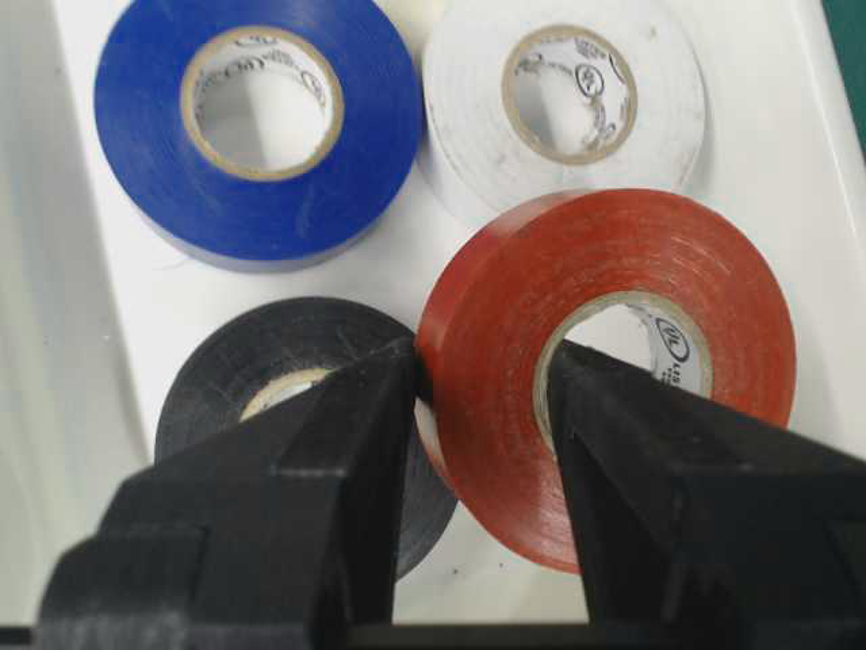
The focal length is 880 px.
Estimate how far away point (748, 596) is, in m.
0.076
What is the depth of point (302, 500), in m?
0.084
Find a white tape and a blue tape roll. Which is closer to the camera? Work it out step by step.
White tape: at (551, 95), depth: about 23.2 cm
Blue tape roll: at (226, 215), depth: about 19.9 cm
Depths: 19.9 < 23.2
Answer: blue tape roll
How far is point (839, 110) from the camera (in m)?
0.234
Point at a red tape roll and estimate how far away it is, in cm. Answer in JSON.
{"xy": [560, 257], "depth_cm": 13.7}
